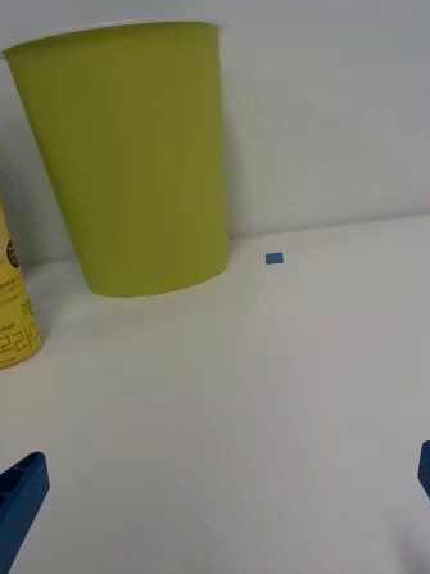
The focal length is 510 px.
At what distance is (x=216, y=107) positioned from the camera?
47.7cm

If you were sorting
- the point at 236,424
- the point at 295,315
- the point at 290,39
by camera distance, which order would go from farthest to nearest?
the point at 290,39, the point at 295,315, the point at 236,424

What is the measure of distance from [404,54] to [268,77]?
156mm

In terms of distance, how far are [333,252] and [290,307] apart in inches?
5.88

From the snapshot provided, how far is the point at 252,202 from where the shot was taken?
0.638 meters

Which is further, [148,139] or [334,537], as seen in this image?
[148,139]

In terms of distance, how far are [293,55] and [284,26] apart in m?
0.031

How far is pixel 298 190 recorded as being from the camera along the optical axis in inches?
24.89

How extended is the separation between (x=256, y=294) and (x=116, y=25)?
243mm

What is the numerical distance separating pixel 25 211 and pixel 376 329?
470 mm

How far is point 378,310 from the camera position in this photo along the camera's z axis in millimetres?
388

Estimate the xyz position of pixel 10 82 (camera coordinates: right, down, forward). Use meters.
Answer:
(-0.229, -0.229, 0.586)

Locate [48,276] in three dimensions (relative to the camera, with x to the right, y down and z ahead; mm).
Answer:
(-198, -12, 607)

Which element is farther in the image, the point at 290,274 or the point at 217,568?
the point at 290,274

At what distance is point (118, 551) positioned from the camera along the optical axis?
0.668 feet

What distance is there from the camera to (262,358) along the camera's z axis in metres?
0.343

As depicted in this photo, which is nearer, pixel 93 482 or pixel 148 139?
pixel 93 482

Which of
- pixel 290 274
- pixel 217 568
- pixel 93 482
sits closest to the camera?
pixel 217 568

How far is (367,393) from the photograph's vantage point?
28.4 cm

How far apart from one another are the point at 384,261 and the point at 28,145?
0.429 m

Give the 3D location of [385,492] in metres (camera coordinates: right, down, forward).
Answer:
(0.075, 0.090, 0.212)

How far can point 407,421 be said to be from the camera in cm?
25.5

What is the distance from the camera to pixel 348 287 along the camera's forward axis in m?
0.443
